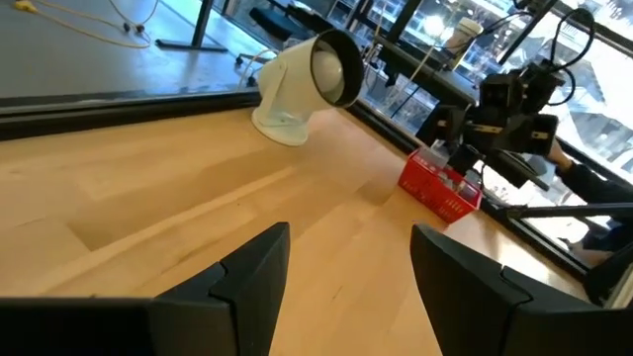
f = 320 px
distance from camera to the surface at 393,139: 31.3 inches
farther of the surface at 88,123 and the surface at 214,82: the surface at 214,82
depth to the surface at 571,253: 28.4 inches
